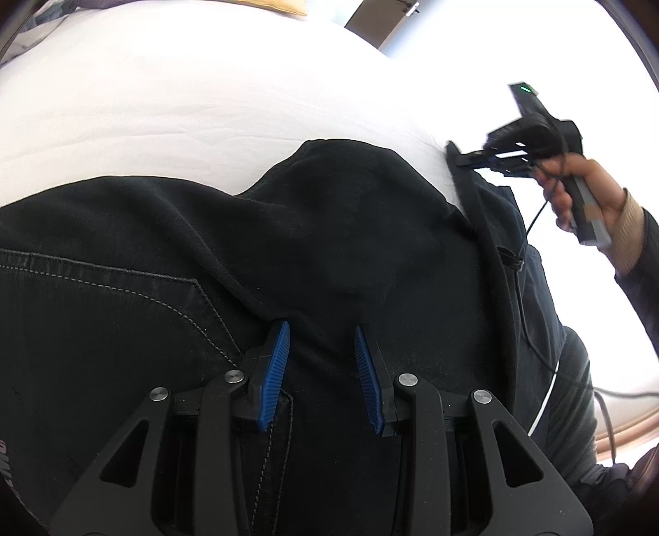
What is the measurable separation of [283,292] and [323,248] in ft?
0.095

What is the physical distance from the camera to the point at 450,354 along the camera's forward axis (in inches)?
6.38

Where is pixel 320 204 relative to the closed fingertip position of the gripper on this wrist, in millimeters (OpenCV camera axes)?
(-3, -70, 6)

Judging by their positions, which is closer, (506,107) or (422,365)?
(422,365)

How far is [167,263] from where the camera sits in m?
0.103

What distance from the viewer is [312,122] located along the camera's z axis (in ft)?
0.701

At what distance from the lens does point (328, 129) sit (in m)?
0.219

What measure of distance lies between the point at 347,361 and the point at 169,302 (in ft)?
0.290

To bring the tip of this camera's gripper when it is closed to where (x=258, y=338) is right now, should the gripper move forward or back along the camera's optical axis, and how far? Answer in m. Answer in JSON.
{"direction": "back", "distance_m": 0.022}

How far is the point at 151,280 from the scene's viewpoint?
3.82 inches

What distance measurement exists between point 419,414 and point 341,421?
5.9 centimetres

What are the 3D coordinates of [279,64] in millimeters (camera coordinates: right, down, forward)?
(-60, -266, 249)

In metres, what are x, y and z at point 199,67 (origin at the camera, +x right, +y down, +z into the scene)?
(-0.131, -0.209, 0.178)

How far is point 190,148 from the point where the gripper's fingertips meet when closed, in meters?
0.144

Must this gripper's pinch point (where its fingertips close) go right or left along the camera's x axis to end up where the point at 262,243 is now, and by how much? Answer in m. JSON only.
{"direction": "left", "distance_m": 0.030}

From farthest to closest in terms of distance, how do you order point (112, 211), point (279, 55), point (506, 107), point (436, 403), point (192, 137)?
point (506, 107) → point (279, 55) → point (192, 137) → point (112, 211) → point (436, 403)

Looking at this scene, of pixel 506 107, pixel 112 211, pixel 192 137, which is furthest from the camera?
pixel 506 107

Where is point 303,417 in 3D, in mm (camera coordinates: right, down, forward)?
(-10, 69, 104)

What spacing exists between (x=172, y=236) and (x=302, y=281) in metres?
0.067

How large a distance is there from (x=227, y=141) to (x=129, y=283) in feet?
0.385

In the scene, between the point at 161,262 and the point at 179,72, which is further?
the point at 179,72

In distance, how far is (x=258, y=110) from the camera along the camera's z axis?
0.606ft

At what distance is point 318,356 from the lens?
0.119 meters

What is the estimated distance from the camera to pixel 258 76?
212mm

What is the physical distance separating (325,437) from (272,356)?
0.180 feet

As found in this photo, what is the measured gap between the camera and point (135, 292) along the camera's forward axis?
0.091 meters
